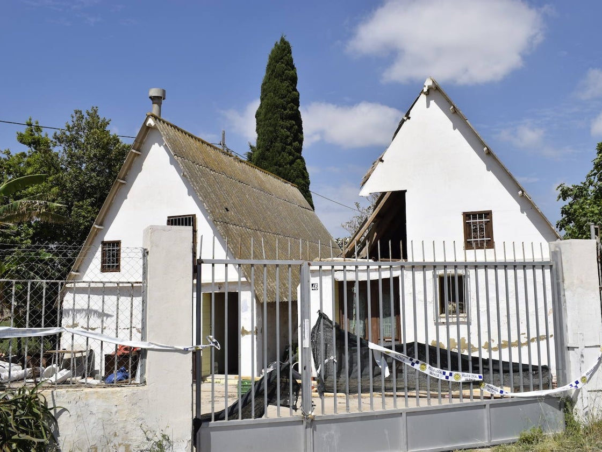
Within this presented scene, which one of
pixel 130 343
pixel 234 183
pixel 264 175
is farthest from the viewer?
pixel 264 175

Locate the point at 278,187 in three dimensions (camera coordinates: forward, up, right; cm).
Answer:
(2291, 159, -94)

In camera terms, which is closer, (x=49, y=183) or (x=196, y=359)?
(x=196, y=359)

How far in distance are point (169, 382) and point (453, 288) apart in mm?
9678

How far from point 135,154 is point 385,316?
8322 mm

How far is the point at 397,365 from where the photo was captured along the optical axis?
1004 centimetres

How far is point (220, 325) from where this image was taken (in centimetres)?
1658

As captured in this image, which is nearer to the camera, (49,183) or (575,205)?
(575,205)

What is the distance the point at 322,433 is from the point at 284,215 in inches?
565

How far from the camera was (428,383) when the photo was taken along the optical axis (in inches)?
280

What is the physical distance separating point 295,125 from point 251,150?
6.01m

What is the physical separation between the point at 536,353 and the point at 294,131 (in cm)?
1783

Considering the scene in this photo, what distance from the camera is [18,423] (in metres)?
5.41

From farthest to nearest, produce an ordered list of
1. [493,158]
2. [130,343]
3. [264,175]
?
[264,175]
[493,158]
[130,343]

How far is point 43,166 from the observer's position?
21.1m

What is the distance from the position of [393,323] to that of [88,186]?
665 inches

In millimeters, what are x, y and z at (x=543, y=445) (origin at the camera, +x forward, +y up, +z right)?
(6839, -2704, 2982)

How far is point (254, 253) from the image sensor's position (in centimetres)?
1620

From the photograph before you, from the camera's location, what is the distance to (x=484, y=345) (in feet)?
40.3

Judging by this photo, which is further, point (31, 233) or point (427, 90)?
point (31, 233)

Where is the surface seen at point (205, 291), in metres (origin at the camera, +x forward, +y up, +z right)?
(14.50, -1.71, -2.49)

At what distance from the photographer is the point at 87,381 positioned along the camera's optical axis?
671 centimetres

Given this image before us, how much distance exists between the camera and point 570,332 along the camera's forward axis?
755 cm
